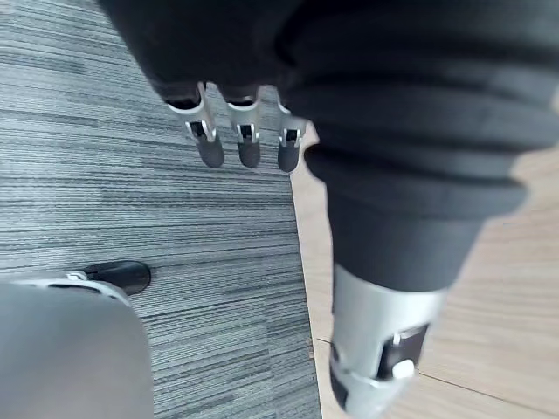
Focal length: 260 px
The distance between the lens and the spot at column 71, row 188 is 0.495 m.
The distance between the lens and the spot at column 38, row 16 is 0.523 m.
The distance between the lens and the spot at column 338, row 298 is 0.072 m.
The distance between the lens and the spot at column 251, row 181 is 0.660 m.
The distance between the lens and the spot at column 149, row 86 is 0.591 m.
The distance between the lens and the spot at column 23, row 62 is 0.498 m.
